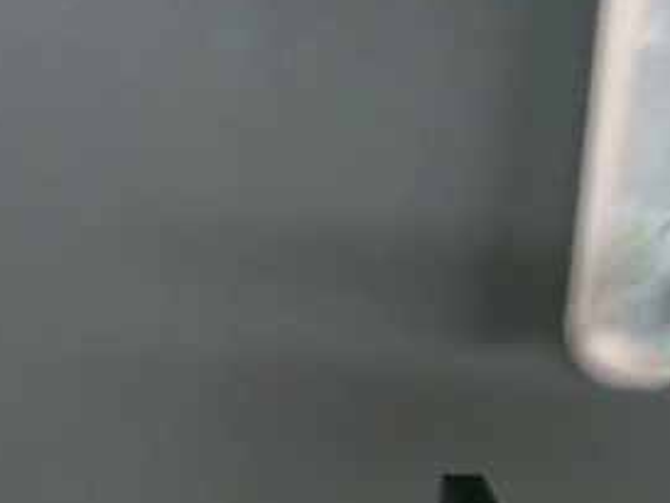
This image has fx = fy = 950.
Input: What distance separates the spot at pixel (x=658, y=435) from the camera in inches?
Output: 21.4 inches
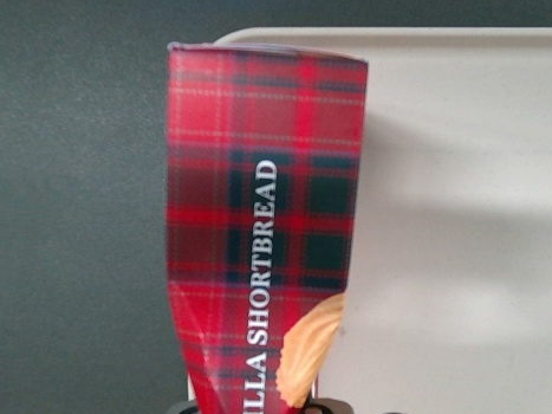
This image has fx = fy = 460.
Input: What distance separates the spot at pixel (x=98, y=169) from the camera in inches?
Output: 8.4 inches
